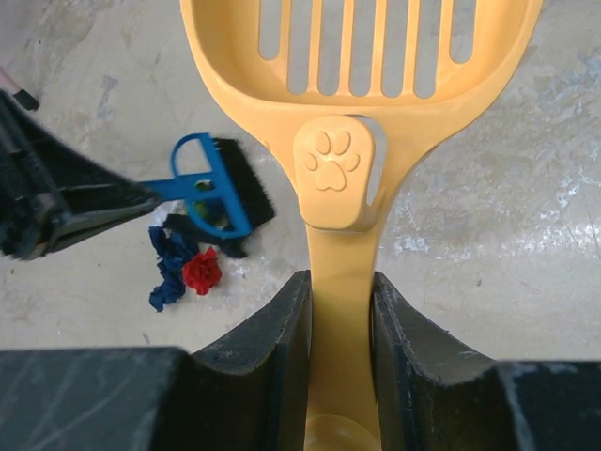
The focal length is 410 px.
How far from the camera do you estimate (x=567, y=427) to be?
0.106ft

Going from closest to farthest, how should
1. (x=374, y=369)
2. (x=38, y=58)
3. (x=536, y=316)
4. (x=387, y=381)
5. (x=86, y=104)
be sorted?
(x=387, y=381)
(x=374, y=369)
(x=536, y=316)
(x=86, y=104)
(x=38, y=58)

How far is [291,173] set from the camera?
0.117 meters

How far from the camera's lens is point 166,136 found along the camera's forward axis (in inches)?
19.09

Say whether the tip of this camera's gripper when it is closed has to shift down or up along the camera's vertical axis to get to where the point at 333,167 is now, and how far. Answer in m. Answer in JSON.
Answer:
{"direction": "up", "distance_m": 0.042}

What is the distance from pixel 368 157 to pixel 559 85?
28.0cm

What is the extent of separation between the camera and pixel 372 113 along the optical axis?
109 mm

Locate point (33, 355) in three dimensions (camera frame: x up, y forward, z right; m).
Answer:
(-0.011, 0.038, -0.023)

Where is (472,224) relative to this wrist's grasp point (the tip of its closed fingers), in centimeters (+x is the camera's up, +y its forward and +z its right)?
(2.9, 16.3, 12.2)

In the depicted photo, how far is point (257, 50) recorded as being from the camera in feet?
0.448

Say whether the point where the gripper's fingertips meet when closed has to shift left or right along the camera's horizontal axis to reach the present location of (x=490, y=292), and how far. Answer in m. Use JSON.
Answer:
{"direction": "right", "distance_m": 0.131}

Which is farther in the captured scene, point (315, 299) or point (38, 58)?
point (38, 58)

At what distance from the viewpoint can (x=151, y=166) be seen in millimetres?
491

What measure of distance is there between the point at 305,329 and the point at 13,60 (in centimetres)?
74.8

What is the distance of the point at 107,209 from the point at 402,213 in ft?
0.735

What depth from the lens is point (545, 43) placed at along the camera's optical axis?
0.983ft

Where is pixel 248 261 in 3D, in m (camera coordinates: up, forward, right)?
(-0.036, 0.409, -0.050)

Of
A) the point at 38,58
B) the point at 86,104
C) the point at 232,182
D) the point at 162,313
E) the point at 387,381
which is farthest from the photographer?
the point at 38,58

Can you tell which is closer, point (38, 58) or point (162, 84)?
point (162, 84)

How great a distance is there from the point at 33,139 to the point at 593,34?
406mm

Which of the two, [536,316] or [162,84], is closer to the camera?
[536,316]

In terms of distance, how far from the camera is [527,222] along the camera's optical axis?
0.291m

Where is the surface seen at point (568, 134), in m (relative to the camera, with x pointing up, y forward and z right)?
(0.068, 0.284, 0.201)

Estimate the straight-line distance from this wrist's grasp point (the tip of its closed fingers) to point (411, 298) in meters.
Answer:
0.198

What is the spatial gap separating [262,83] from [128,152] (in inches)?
16.83

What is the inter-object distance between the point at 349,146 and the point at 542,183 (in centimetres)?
25.5

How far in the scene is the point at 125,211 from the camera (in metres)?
0.313
